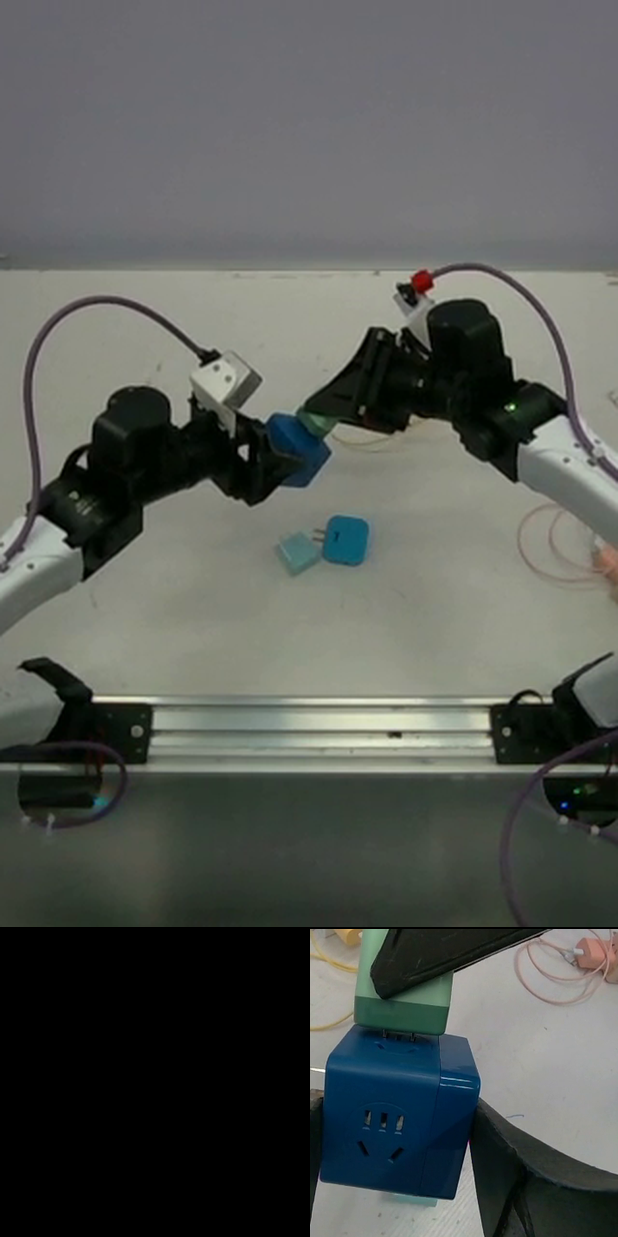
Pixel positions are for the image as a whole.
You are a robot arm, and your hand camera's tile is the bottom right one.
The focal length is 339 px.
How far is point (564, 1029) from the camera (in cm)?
45.3
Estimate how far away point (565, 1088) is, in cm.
41.3
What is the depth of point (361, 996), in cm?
13.5
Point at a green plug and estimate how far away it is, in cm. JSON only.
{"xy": [408, 1006], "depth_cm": 13.6}
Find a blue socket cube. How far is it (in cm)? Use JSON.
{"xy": [396, 1114], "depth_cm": 12.7}
